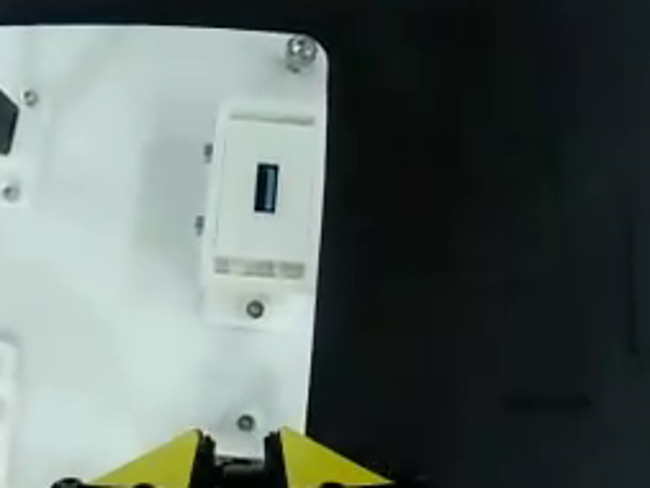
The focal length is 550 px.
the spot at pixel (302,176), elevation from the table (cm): 2.8
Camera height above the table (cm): 15.7
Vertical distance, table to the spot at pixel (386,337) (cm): 0.0
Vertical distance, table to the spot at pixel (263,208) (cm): 2.8
